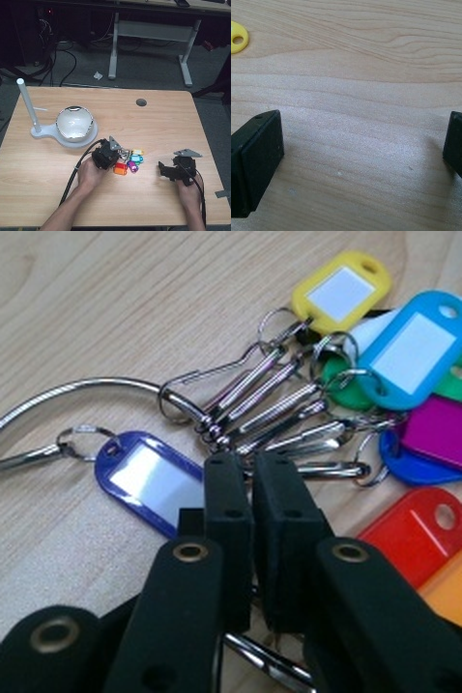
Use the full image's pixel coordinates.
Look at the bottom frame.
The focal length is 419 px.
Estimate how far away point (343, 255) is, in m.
0.145
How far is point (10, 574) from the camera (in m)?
0.111
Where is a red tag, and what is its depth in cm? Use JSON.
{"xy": [417, 537], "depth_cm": 10.3}
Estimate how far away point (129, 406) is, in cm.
13.1
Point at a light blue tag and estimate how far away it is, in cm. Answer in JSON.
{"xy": [412, 347], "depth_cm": 12.2}
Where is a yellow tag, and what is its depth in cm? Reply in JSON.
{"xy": [341, 291], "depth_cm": 13.6}
